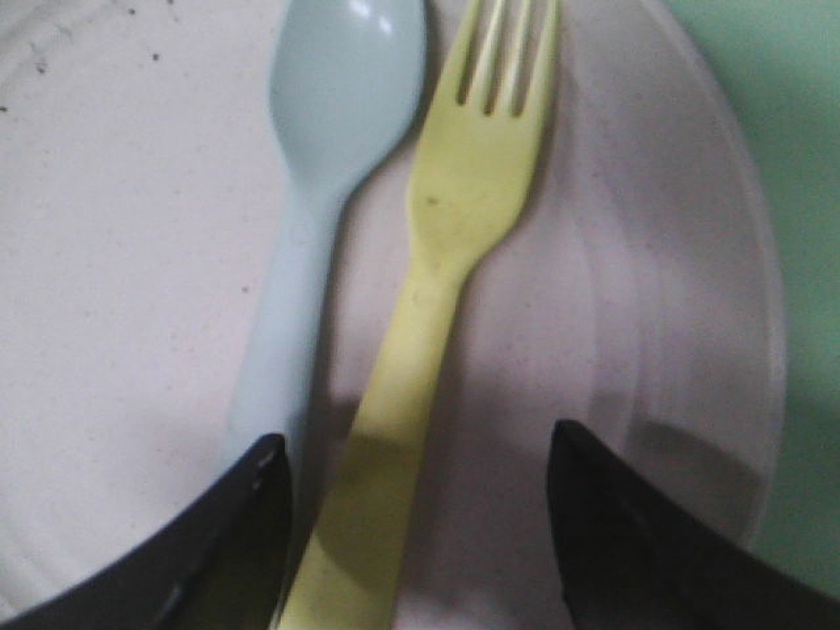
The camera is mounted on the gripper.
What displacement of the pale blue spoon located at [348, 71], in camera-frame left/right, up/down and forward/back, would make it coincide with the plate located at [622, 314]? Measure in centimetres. Right: 5.6 centimetres / down: 4.9 centimetres / forward: 0.1 centimetres.
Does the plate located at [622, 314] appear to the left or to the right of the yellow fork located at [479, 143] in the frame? Right.
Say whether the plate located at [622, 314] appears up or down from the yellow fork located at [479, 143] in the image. Down.
